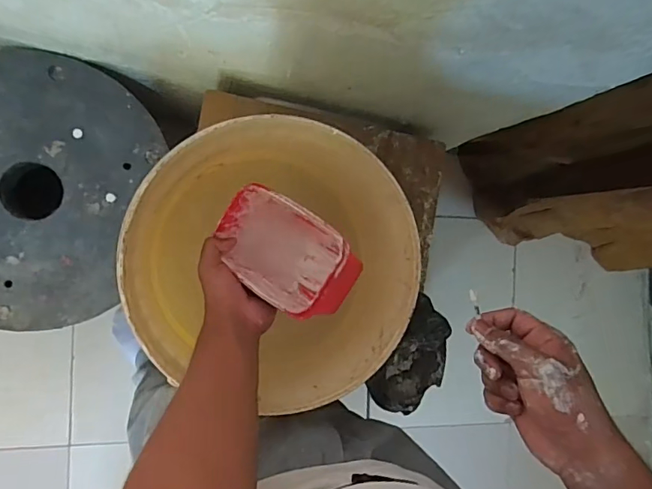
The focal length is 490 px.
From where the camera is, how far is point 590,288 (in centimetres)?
145.7

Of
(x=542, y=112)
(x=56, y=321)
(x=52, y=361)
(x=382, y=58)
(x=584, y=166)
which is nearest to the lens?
(x=382, y=58)

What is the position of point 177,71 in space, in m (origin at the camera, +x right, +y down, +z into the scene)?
(-0.267, -0.311, 0.877)

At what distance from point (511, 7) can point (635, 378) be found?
4.893 feet

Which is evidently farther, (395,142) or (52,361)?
(52,361)

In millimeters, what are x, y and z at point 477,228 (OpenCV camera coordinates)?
(428, -46, 1376)

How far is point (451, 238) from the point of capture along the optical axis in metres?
1.39

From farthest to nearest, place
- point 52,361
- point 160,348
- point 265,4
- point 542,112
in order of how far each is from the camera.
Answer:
point 52,361
point 542,112
point 265,4
point 160,348

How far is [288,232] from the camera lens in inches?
23.17

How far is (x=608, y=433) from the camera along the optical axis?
331 millimetres

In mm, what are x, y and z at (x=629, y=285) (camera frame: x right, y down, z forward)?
(961, 130, 1543)

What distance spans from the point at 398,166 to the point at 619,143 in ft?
1.33

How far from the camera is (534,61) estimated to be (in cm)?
59.7

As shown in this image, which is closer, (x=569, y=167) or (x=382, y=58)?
(x=382, y=58)

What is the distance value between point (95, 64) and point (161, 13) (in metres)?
0.32

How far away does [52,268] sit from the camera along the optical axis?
86.7 centimetres

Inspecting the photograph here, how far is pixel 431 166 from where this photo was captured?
35.29 inches

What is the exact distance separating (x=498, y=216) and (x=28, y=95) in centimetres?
110.6

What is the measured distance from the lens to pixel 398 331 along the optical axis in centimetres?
52.5

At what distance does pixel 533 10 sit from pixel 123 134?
71.0cm

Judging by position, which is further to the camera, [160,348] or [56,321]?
[56,321]

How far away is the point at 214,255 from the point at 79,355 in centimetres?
88.2

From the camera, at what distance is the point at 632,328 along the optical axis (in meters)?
1.55
